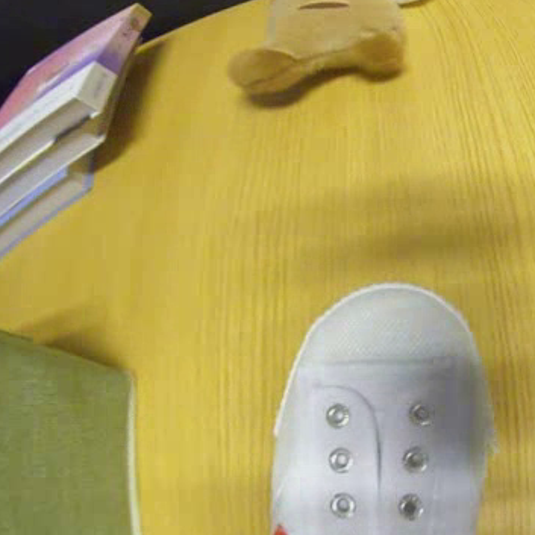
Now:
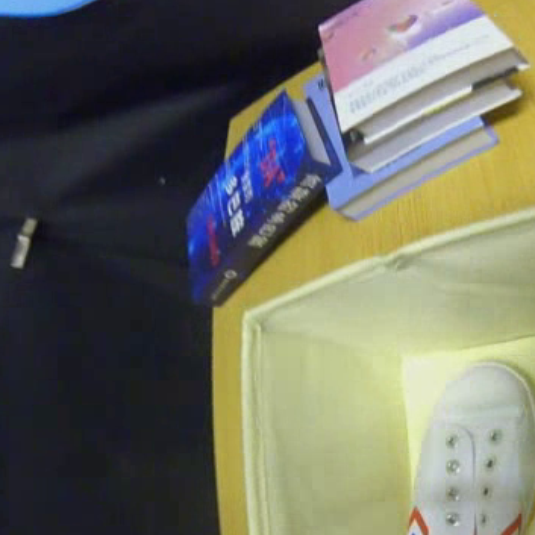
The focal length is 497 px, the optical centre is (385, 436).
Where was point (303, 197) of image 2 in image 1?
out of view
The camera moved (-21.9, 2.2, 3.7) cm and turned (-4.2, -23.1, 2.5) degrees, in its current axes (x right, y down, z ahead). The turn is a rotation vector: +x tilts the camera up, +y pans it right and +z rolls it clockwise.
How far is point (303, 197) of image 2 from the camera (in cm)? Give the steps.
Match in image 1: out of view, so can't triangulate
Depth ≈ 42.2 cm
